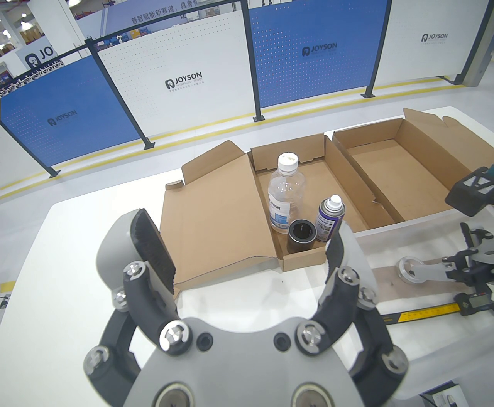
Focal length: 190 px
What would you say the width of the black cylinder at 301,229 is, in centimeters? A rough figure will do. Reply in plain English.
The true width of the black cylinder at 301,229 is 5 cm.
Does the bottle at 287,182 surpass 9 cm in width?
No
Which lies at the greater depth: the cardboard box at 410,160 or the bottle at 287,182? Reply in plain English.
Of the cardboard box at 410,160 and the bottle at 287,182, the more distant from the viewpoint is the cardboard box.
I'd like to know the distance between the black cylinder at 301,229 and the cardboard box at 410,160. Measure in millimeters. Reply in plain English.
Measured in 3D, the distance from the black cylinder at 301,229 to the cardboard box at 410,160 is 407 mm.
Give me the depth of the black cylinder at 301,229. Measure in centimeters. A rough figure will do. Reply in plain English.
Measured from the camera, the black cylinder at 301,229 is 34 cm away.
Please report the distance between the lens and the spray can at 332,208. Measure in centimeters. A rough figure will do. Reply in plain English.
From the lens, the spray can at 332,208 is about 31 cm away.
